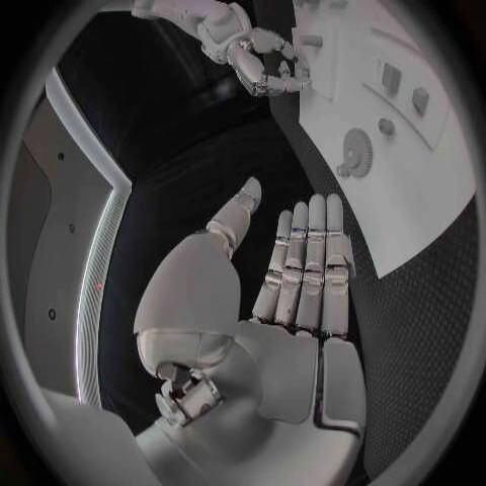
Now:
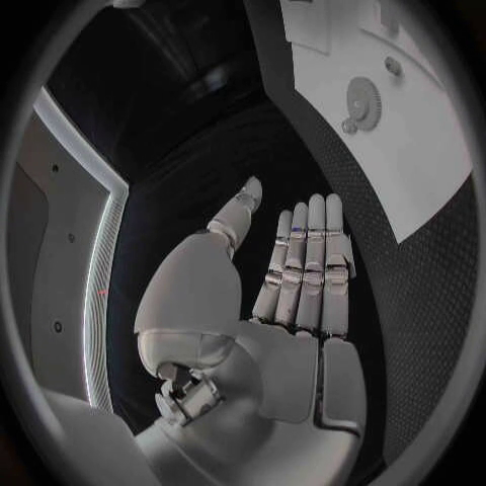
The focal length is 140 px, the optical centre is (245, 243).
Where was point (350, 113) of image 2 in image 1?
[345, 160]
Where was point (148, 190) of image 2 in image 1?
[151, 190]
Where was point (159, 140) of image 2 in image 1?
[165, 142]
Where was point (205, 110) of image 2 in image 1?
[212, 119]
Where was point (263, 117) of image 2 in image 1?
[268, 133]
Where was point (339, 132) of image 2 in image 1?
[334, 172]
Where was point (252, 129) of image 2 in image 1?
[256, 143]
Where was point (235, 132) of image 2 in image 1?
[240, 144]
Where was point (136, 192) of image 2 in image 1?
[138, 191]
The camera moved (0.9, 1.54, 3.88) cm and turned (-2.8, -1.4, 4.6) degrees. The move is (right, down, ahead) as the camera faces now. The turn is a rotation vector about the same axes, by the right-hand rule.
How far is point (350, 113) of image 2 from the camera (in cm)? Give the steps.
Match in image 1: (345, 160)
Lens distortion: too large to triangulate
Estimated depth ≈ 12.2 cm
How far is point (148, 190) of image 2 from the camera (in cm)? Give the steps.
Match in image 1: (151, 190)
Lens distortion: too large to triangulate
Estimated depth ≈ 129.7 cm
